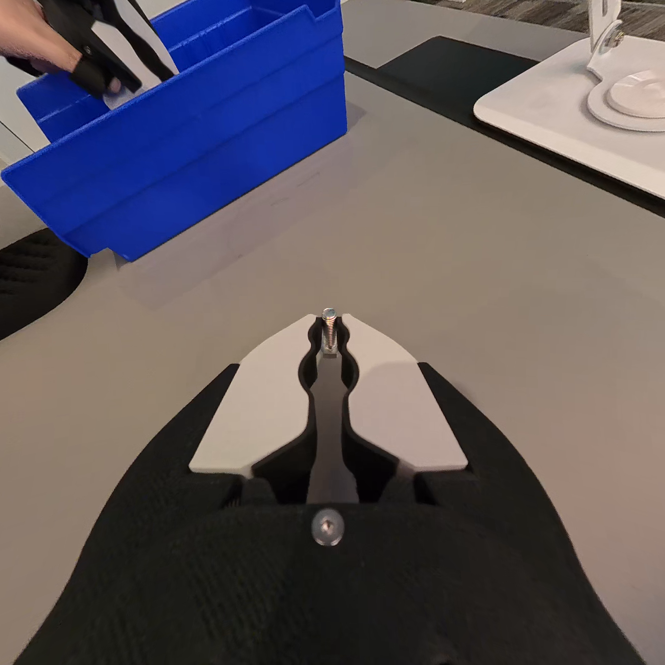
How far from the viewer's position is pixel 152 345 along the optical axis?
0.220 m

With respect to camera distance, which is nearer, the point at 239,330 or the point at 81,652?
the point at 81,652

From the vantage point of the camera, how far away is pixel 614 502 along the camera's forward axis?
12.0 centimetres

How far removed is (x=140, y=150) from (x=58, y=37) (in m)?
0.124

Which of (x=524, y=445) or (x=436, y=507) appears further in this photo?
(x=524, y=445)

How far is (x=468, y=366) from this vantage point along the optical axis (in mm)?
160

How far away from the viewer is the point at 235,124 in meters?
0.236

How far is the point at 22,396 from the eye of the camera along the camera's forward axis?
22.5 centimetres

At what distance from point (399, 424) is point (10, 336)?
376mm

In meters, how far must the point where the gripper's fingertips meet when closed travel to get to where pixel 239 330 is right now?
0.093

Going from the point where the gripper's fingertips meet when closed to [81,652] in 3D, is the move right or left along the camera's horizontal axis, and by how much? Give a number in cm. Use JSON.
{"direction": "left", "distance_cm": 3.2}

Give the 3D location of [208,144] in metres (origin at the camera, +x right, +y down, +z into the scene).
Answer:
(-0.106, -0.159, 0.237)

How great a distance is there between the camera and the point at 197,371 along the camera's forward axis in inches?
7.87

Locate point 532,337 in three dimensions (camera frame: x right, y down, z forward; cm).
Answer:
(11.4, 0.3, 16.0)

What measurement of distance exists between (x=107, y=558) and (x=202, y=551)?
18 mm

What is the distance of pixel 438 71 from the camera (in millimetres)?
319

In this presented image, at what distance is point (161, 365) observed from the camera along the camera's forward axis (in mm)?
209

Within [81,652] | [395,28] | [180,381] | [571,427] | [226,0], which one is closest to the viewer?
[81,652]

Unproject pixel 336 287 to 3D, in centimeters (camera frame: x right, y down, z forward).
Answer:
(0.3, -3.3, 20.7)

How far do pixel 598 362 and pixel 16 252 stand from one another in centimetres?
51.3

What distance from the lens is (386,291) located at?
0.196 metres

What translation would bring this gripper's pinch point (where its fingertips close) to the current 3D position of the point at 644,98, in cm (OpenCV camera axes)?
(23.8, -17.1, 6.6)

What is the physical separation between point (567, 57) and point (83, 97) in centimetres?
50.7

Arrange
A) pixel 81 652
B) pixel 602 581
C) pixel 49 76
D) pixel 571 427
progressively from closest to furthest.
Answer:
pixel 81 652 → pixel 602 581 → pixel 571 427 → pixel 49 76

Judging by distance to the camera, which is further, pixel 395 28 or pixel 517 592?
pixel 395 28

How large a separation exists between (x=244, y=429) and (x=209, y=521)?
2.4cm

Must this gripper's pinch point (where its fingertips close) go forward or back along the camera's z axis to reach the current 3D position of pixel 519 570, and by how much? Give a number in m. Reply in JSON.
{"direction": "back", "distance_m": 0.100}
